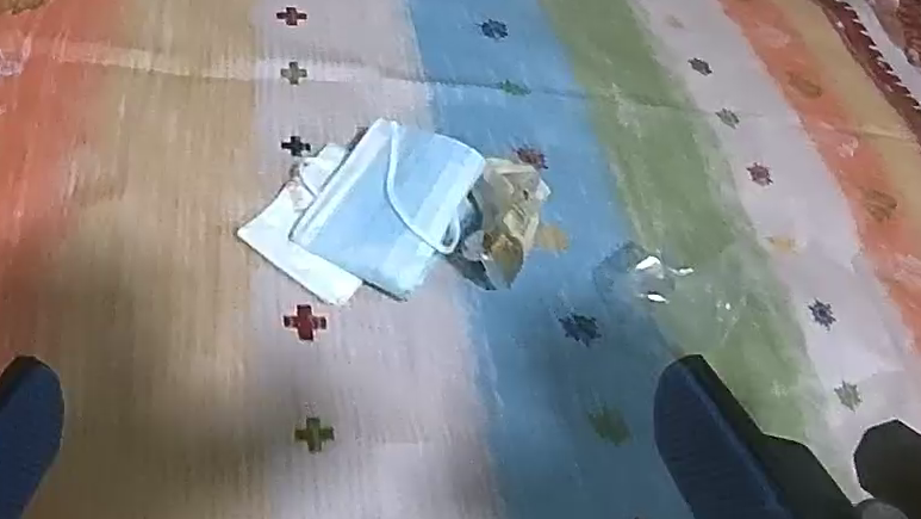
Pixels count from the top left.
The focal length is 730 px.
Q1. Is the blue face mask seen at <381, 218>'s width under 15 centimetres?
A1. Yes

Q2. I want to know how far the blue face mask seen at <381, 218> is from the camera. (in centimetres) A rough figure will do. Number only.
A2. 36

